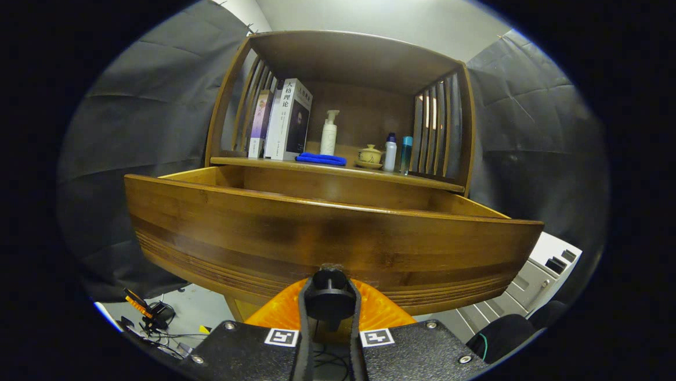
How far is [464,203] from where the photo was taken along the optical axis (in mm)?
309

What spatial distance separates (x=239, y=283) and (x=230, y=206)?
9.0 centimetres

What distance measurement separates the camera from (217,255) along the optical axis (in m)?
0.142

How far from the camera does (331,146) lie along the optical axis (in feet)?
1.847

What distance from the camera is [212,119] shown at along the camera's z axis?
29.4cm

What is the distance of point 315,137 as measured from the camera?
65.7cm

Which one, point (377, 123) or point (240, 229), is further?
point (377, 123)

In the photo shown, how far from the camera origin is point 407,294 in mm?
149

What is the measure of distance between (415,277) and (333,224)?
9.6cm

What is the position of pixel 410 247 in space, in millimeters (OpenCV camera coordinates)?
(59, 52, 139)

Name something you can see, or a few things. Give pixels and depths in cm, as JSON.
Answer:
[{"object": "wooden cabinet", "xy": [354, 60], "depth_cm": 42.6}, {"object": "slim teal bottle", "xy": [406, 153], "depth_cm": 58.4}, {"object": "small lidded ceramic cup", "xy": [370, 155], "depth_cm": 54.9}, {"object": "drawer", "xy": [331, 234], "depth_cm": 13.7}, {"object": "folded blue cloth", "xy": [321, 158], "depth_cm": 52.6}, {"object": "countertop", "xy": [278, 162], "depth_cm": 32.5}]

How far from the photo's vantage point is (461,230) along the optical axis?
136 millimetres

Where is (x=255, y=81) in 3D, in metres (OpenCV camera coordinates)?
(-0.221, -0.350, 0.401)

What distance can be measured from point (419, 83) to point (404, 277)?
0.651 metres

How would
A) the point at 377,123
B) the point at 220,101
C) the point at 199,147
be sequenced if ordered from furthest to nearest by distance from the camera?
the point at 199,147 → the point at 377,123 → the point at 220,101

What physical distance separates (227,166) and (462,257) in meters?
0.421

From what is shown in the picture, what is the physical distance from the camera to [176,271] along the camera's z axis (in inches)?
5.67

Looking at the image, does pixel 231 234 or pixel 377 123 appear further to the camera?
pixel 377 123
